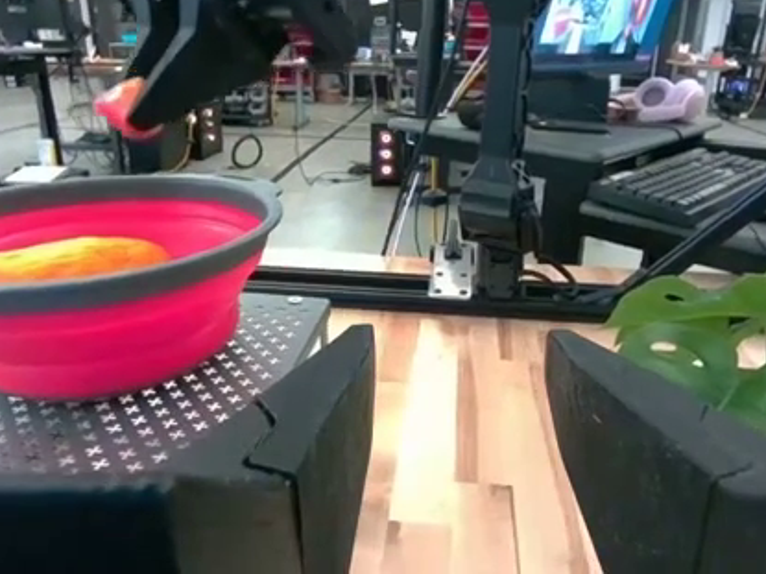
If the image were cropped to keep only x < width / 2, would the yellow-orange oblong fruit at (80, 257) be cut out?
No.
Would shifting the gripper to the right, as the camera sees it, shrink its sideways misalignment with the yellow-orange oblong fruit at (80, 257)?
No.
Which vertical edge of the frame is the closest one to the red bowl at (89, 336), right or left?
Left.
